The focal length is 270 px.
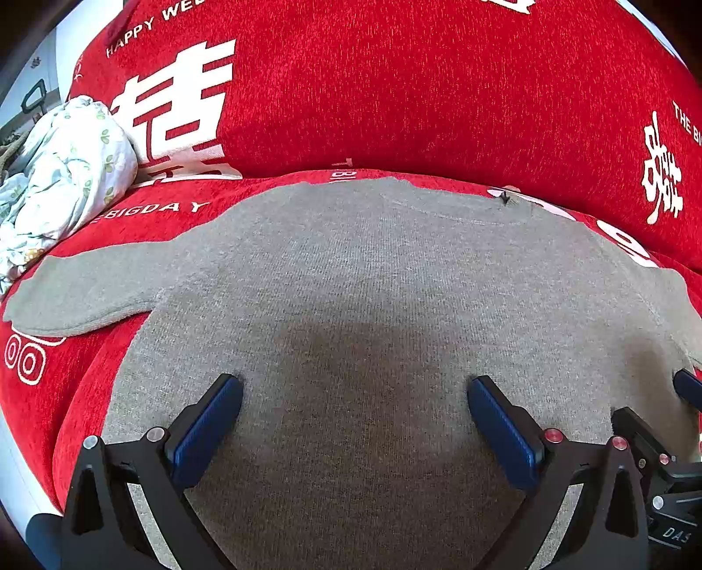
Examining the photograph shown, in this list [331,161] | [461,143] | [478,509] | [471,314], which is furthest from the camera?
[331,161]

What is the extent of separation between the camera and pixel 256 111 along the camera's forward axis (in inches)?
11.49

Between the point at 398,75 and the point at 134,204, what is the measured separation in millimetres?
422

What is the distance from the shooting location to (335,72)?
246 mm

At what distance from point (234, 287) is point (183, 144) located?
365 millimetres

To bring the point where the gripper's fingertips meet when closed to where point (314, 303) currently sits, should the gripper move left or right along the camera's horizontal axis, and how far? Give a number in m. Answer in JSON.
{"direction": "left", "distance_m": 0.020}

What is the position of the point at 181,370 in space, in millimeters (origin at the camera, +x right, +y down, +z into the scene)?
(-82, 34, 107)

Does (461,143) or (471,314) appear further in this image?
(461,143)

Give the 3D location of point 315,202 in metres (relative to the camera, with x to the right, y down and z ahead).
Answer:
(-0.034, -0.088, 0.230)

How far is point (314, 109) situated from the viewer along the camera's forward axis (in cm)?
28.3

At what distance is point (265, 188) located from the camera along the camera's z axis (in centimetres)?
32.3

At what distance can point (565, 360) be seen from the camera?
0.109 meters

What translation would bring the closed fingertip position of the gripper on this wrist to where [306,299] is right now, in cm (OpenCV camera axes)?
(-2.5, -3.5, 1.2)

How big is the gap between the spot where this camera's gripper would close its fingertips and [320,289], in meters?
0.047

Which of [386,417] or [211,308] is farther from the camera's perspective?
[211,308]

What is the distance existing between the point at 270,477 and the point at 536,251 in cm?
23.2

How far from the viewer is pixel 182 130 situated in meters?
0.312

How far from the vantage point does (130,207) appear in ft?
0.967

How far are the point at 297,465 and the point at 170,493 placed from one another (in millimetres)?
52

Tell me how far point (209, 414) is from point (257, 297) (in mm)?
78

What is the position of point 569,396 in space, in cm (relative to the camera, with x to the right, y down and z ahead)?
(10.6, 4.8, 9.5)

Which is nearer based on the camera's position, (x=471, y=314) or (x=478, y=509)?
(x=478, y=509)

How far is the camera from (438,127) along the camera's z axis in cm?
27.1

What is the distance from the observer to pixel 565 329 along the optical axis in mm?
124

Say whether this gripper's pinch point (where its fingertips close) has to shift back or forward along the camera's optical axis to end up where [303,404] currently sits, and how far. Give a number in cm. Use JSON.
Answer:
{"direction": "back", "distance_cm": 2.9}

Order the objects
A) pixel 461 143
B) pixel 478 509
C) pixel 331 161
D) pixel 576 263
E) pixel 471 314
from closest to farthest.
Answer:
pixel 478 509
pixel 471 314
pixel 576 263
pixel 461 143
pixel 331 161
